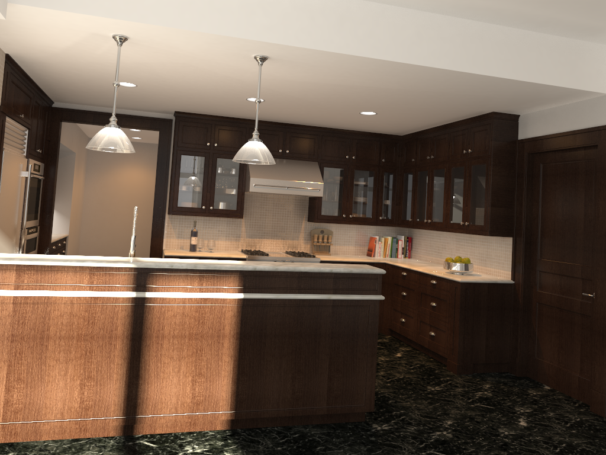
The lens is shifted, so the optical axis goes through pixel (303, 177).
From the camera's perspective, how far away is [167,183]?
6.56 metres

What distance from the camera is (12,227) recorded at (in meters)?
4.80

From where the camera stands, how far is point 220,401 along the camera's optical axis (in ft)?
11.2

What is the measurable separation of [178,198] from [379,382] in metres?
3.16

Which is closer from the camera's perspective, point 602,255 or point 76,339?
point 76,339

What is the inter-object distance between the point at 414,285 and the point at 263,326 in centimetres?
291

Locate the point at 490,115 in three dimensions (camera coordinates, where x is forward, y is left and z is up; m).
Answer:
(5.34, -1.91, 0.64)

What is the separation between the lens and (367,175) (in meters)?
7.03

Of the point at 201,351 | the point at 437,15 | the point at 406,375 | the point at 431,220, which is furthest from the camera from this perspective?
the point at 431,220

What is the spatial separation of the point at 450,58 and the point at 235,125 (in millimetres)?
3286

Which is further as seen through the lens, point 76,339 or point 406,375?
point 406,375

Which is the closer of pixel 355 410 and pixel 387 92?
pixel 355 410

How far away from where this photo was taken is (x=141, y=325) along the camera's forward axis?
3.29 meters

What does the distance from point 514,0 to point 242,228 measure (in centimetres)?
436

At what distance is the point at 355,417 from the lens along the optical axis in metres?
3.73

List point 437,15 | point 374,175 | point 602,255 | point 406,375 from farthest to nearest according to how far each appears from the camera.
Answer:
point 374,175, point 406,375, point 602,255, point 437,15

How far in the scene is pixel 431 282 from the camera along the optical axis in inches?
220

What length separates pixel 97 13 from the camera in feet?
10.5

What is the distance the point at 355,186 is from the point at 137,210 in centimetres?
374

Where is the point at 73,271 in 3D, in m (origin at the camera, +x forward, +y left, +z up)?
(3.18, 1.40, -0.57)

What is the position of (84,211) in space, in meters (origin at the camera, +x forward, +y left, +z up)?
(9.55, 4.00, -0.61)

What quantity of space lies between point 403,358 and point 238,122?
337cm

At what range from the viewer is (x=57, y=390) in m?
3.13
